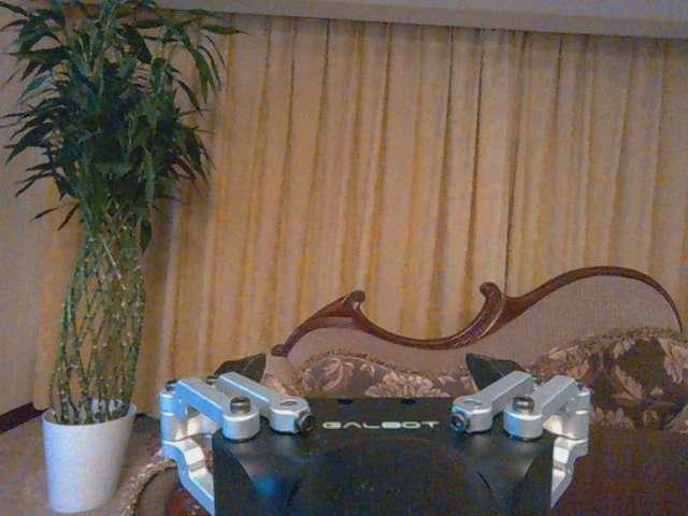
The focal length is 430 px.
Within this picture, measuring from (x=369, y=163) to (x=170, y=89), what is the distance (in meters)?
1.035

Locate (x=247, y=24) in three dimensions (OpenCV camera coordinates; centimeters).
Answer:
(-54.7, -133.8, 234.8)

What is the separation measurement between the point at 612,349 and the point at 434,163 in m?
1.260

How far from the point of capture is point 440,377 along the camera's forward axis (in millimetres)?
1588

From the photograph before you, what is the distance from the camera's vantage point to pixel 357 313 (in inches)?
70.67

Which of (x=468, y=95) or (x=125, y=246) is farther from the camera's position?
(x=468, y=95)

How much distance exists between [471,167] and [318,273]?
1006mm

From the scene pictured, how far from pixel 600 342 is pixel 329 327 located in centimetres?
102.0

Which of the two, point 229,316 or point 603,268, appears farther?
point 229,316

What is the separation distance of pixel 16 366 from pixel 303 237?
168.9cm

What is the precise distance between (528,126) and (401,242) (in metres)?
0.945

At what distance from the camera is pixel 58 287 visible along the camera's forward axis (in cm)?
234.1

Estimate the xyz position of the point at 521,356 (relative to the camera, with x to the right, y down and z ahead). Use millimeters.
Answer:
(705, 371, 1689)

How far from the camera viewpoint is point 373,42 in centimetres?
232.3

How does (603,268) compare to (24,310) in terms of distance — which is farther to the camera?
(24,310)

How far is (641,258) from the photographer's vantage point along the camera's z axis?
7.476 ft

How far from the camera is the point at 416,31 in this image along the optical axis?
2313 millimetres

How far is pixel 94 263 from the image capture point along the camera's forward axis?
1656mm

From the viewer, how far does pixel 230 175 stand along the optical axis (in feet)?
7.704

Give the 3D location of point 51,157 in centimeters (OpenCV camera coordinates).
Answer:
(-121.5, -43.8, 172.9)

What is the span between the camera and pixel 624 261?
7.432 ft
